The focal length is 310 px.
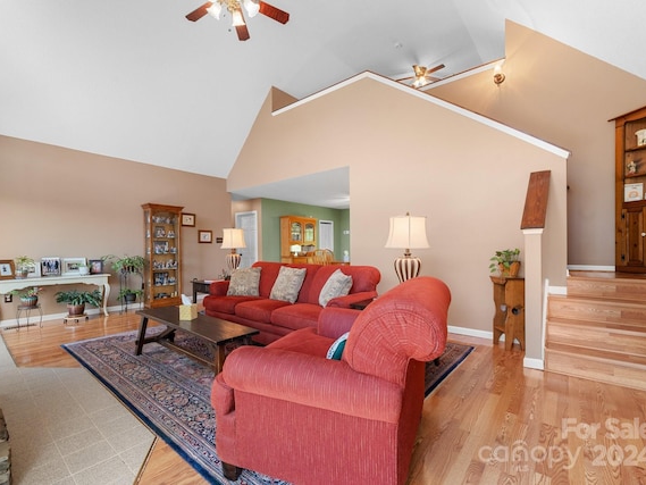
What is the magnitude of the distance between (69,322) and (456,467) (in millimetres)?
5032

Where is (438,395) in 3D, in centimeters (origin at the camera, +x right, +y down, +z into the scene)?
(83, 110, 227)

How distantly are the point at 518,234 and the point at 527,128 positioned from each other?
2.04 meters

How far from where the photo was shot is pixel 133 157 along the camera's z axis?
5319 mm

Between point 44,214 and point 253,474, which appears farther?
point 44,214

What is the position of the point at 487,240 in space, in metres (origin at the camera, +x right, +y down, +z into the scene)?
(1.88, -0.03, 3.65)

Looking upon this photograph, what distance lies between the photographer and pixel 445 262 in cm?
394

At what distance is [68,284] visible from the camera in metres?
4.68

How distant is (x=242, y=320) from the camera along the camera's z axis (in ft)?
11.3

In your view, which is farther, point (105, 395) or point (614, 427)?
point (105, 395)

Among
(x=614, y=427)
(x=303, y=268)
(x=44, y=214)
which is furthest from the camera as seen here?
(x=44, y=214)

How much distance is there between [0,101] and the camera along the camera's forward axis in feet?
12.6

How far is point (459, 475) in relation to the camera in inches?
58.9

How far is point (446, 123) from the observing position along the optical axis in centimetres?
392

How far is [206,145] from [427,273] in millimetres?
4516

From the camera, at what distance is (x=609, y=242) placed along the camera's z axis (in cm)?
414

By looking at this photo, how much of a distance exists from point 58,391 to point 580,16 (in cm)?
580

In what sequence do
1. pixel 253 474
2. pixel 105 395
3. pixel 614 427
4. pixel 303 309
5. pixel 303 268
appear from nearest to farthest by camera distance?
1. pixel 253 474
2. pixel 614 427
3. pixel 105 395
4. pixel 303 309
5. pixel 303 268

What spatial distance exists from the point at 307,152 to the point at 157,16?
2.60 meters

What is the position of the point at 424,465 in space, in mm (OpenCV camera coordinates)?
(497, 1099, 1565)

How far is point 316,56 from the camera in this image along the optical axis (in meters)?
5.54

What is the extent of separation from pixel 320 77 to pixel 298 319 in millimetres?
5040

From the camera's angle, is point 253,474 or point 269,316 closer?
point 253,474
